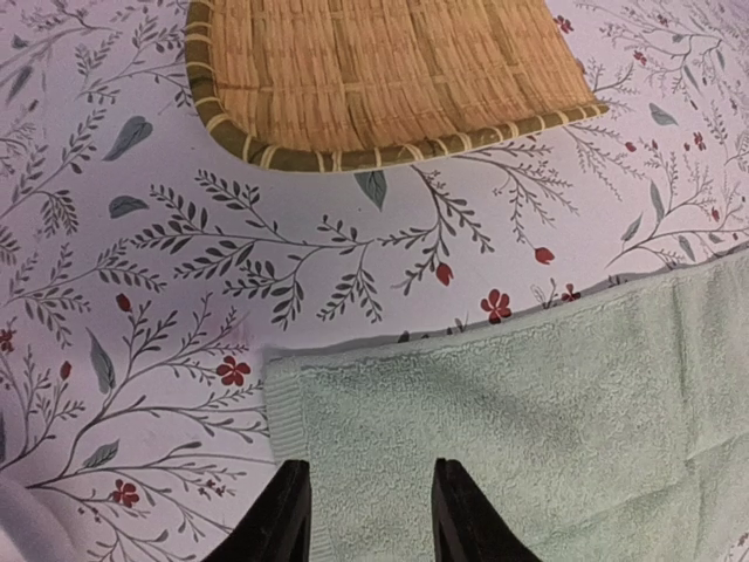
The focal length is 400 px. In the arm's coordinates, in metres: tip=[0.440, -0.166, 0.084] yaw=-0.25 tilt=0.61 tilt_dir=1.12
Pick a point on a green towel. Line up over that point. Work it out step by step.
Green towel: at (593, 412)
Where the gripper would land: (348, 417)
Error right in the image ≈ 0.133 m
Error up in the image ≈ -0.009 m
Image right, in the arm's axes = (cos(yaw), sin(yaw)) = (cos(-0.25), sin(-0.25)) = (0.969, -0.247)
Image up, in the arm's axes = (-sin(yaw), cos(yaw)) = (0.247, 0.969)
Move = error right · image right + error up · image up = 0.133 · (0.969, -0.247) + (-0.009) · (0.247, 0.969) = (0.127, -0.042) m
New position = tip + move = (0.440, -0.166) + (0.127, -0.042) = (0.567, -0.208) m
Distance to move = √(0.127² + (-0.042)²) = 0.134 m
Already lined up (within 0.02 m)? 0.134 ≥ 0.02, so no
